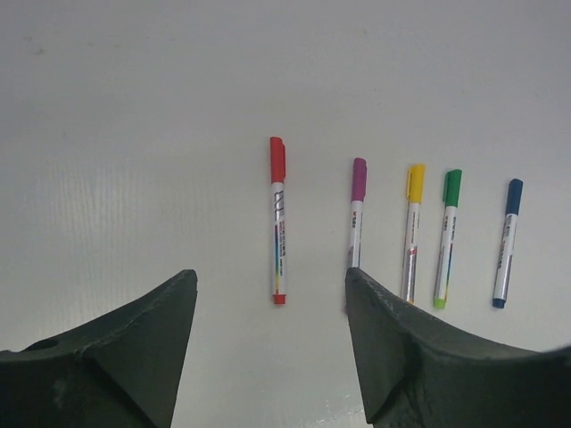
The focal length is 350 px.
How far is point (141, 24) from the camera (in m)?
0.305
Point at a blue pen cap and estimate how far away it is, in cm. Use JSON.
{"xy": [516, 185], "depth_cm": 37.3}
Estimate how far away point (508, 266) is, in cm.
35.0
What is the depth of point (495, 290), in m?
0.338
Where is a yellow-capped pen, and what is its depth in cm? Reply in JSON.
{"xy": [417, 169], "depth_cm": 33.8}
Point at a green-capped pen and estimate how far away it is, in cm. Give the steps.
Location: (452, 178)
Edge pixels: (438, 307), (454, 169)
Apparent size = √((454 - 438)² + (307 - 169)²) = 139 px
True size ≈ 13.9 cm
Distance from the camera = focal length · true size / apparent size = 350 · 13.9 / 139 = 35.0 cm
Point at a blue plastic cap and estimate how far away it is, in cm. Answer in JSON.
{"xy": [498, 303], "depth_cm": 33.3}
